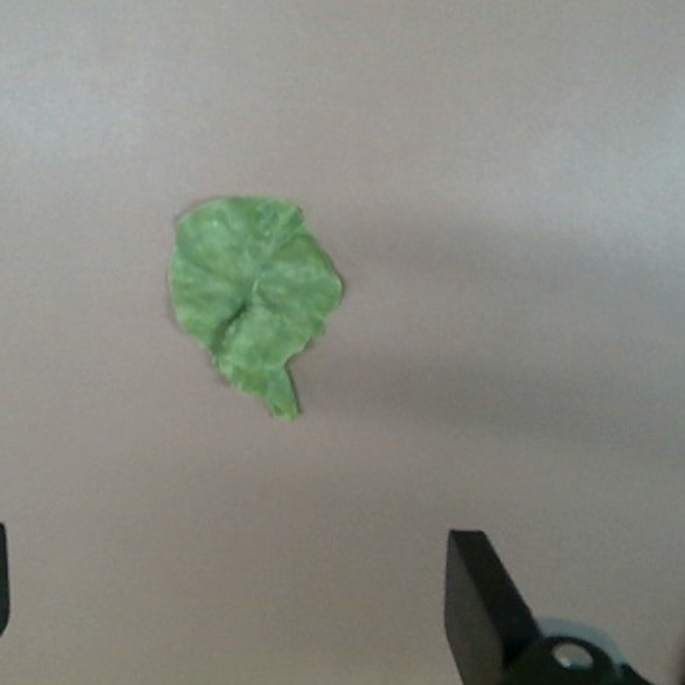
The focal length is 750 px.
- Tell me the up/down offset of the leaf located at (254, 285) relative to the end effector's line of sight in the wrist image.
[A] up: 3 cm
[B] down: 3 cm
- A
- After a 40 cm push forward along its pointing axis, is the end effector still shy of the leaf located at (254, 285)?
[A] Yes
[B] No
- B
